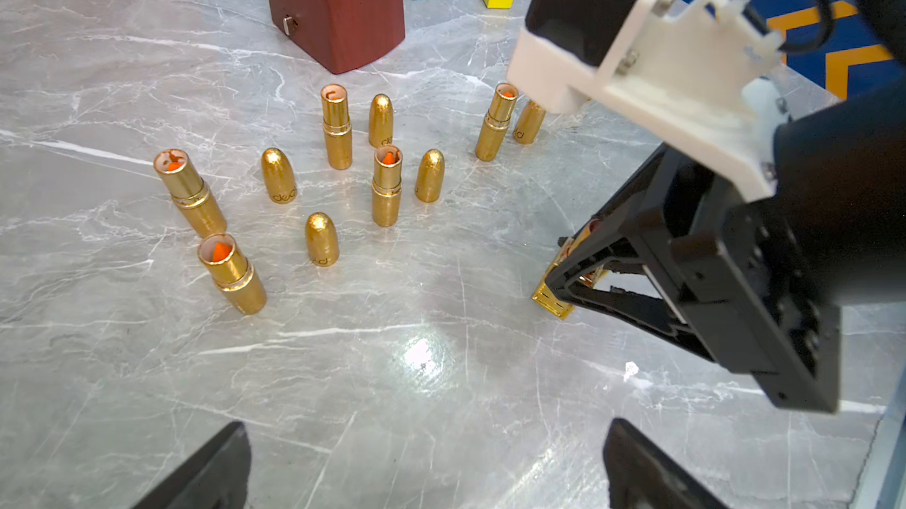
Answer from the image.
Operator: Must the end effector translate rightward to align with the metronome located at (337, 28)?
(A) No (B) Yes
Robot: (A) No
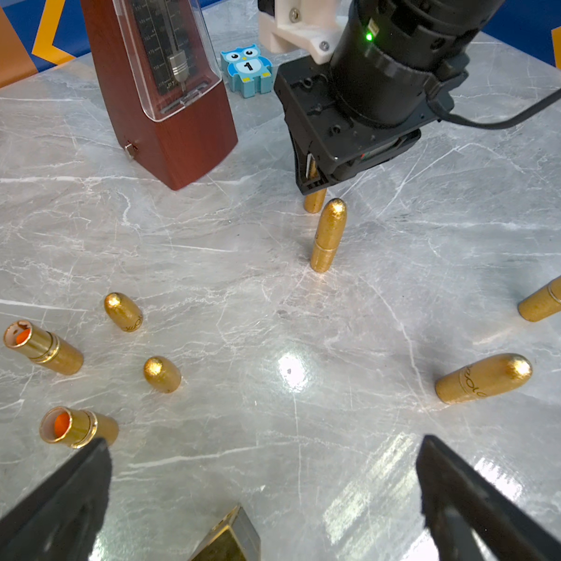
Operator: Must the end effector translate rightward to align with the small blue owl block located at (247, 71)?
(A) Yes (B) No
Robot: (B) No
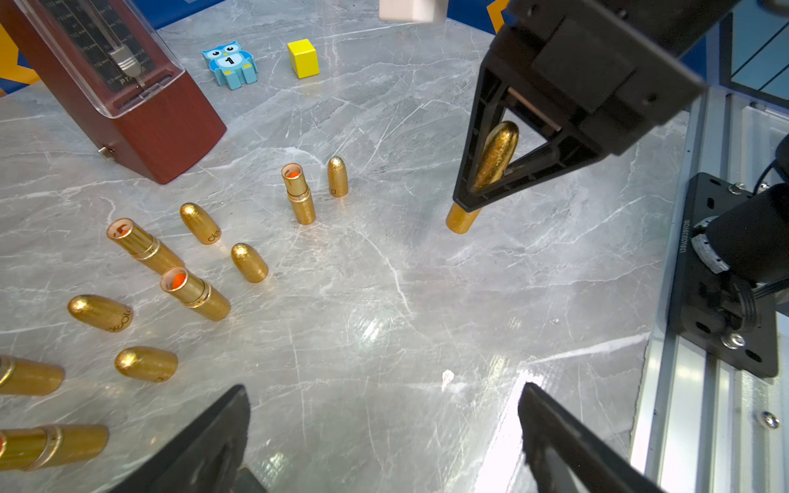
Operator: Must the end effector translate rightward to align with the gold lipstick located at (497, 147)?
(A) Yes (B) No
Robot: (A) Yes
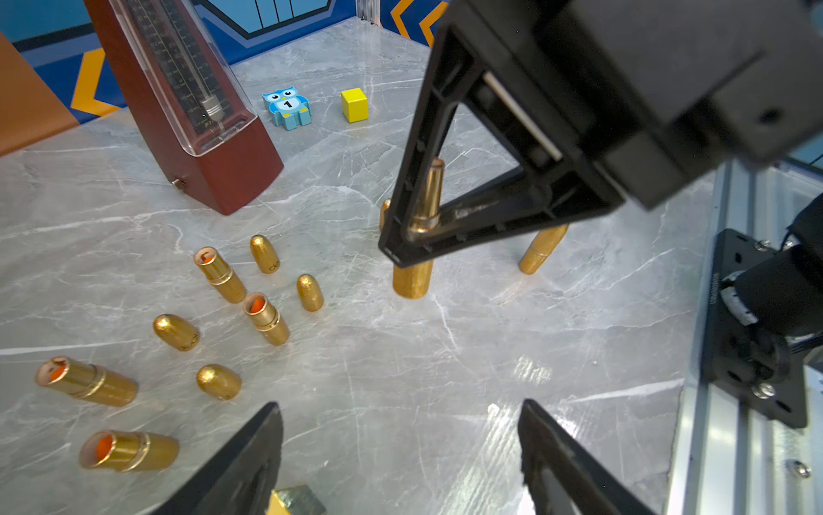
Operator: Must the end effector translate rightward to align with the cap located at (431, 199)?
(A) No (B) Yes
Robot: (B) Yes
